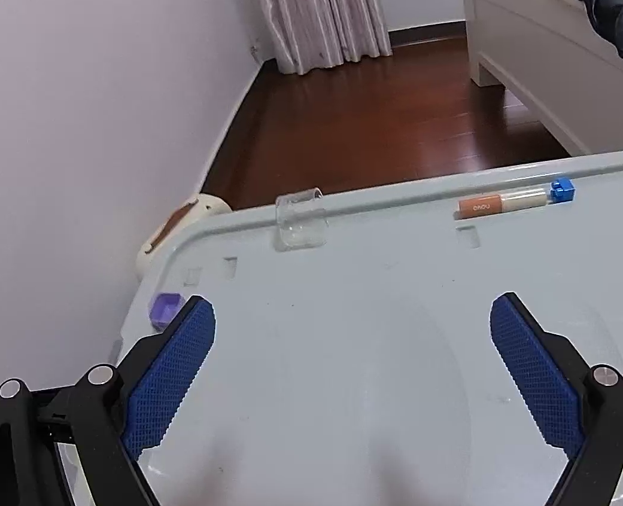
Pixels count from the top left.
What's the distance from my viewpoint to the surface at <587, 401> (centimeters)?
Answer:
Depth: 6.0 cm.
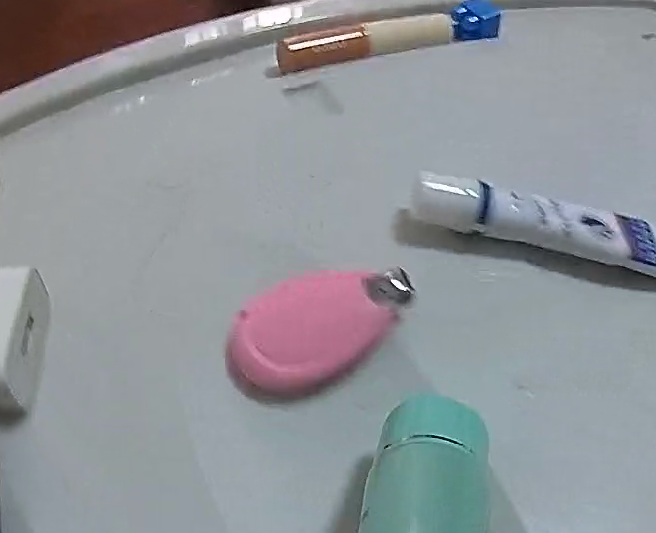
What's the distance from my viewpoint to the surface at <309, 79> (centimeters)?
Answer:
Depth: 26.2 cm.
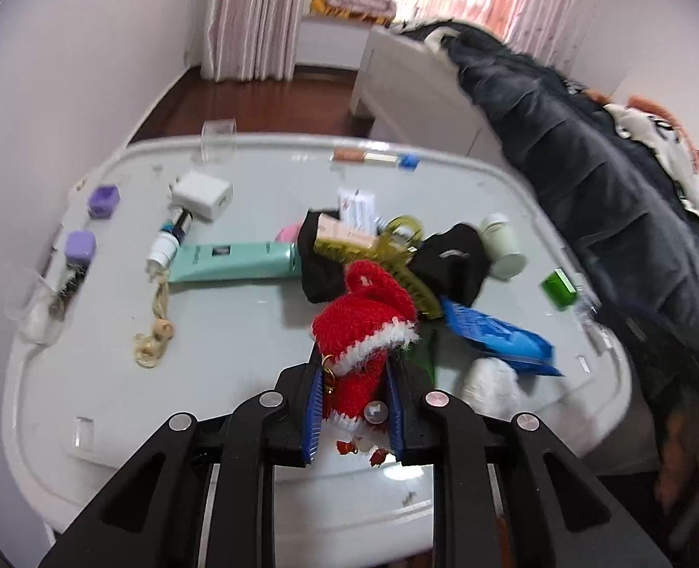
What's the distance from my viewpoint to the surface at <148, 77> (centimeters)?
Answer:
Depth: 76.8 cm.
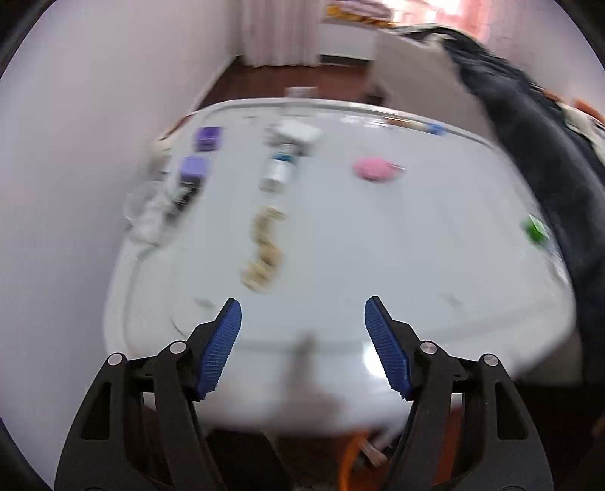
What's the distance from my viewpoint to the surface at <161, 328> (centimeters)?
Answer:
Depth: 14.7 cm.
